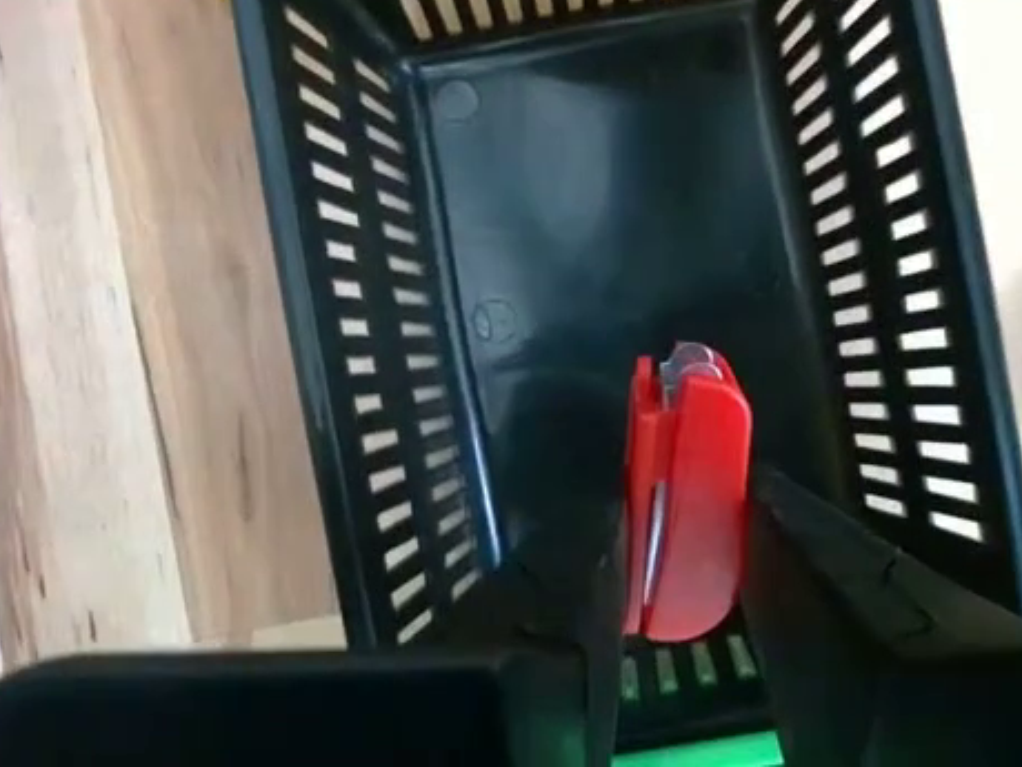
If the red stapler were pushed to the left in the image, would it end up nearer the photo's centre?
Yes.

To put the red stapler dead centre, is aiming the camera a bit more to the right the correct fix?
Yes.

